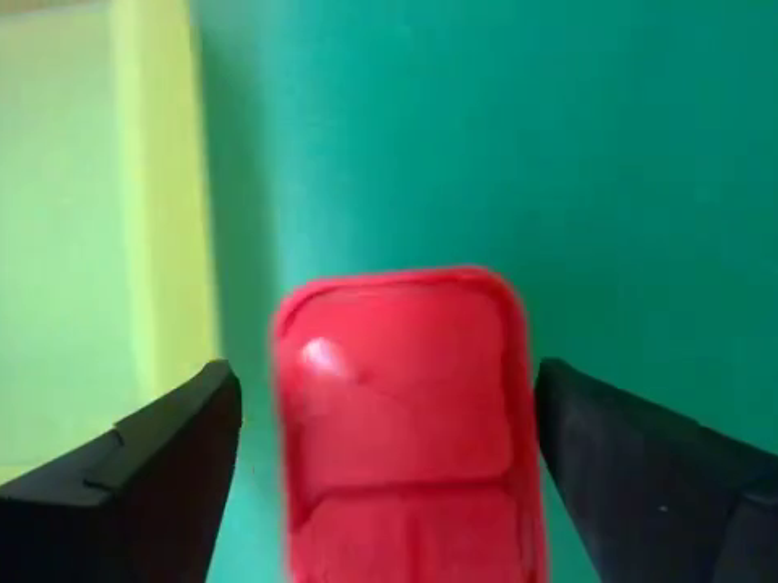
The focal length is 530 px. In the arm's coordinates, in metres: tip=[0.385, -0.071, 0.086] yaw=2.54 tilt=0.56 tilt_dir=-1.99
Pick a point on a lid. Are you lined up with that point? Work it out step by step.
Lid: pixel (401, 404)
Going straight down, the gripper lands at: (385, 390)
Offset right in the image: about 0.003 m
Offset up in the image: about -0.003 m
Image right, in the arm's axes = (cos(yaw), sin(yaw)) = (cos(2.54), sin(2.54)) = (-0.824, 0.566)
Image up, in the arm's axes = (-sin(yaw), cos(yaw)) = (-0.566, -0.824)
Move = offset right * image right + offset up * image up = 0.003 * (-0.824, 0.566) + (-0.003) * (-0.566, -0.824) = (-0.001, 0.004) m
New position = tip + move = (0.385, -0.071) + (-0.001, 0.004) = (0.384, -0.067) m
Distance to move = sqrt((-0.001)^2 + 0.004^2) = 0.004 m
Lined up (within 0.02 m)? 0.004 < 0.02, so yes
